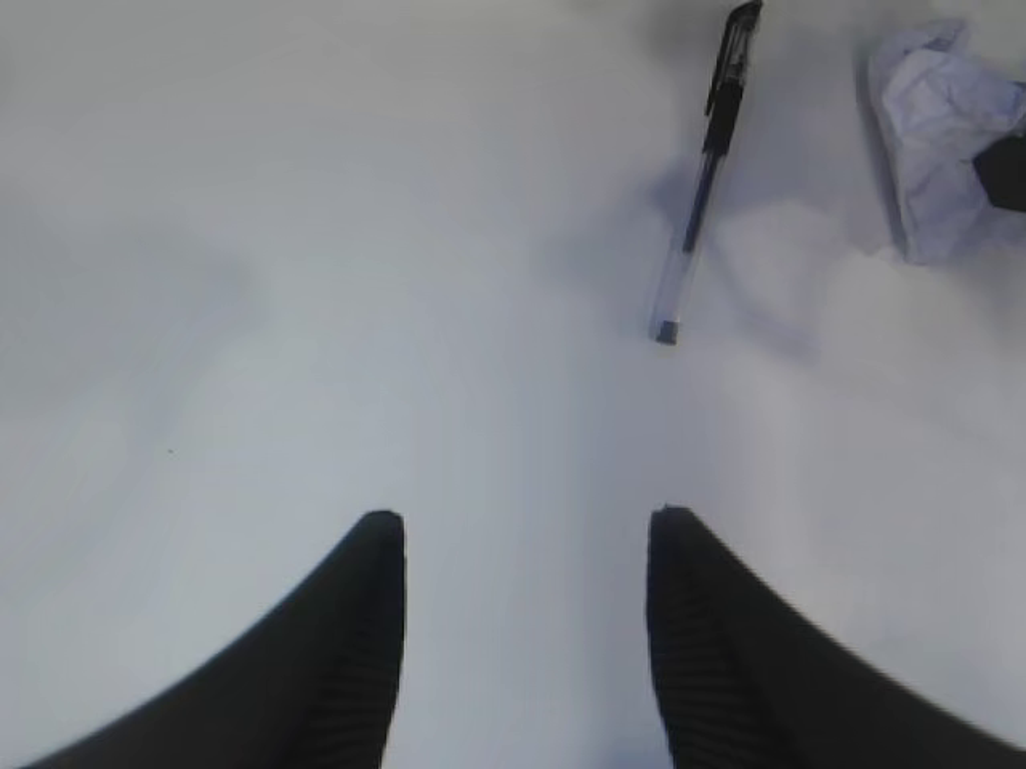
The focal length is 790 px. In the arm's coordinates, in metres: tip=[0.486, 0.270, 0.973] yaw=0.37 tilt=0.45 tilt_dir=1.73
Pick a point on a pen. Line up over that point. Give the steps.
Pen: pixel (735, 48)
Where the gripper would land: (469, 469)
Offset right in the picture ≈ 0.108 m
Offset up in the picture ≈ 0.176 m
Picture right, in the arm's axes = (cos(yaw), sin(yaw)) = (cos(0.37), sin(0.37)) = (0.932, 0.362)
Picture up, in the arm's axes = (-sin(yaw), cos(yaw)) = (-0.362, 0.932)
Move = offset right · picture right + offset up · picture up = 0.108 · (0.932, 0.362) + 0.176 · (-0.362, 0.932) = (0.037, 0.203) m
Target = tip + move = (0.486, 0.270) + (0.037, 0.203) = (0.523, 0.473) m
Length of the move = √(0.037² + 0.203²) = 0.206 m
Lined up already (within 0.02 m)? 0.206 ≥ 0.02, so no
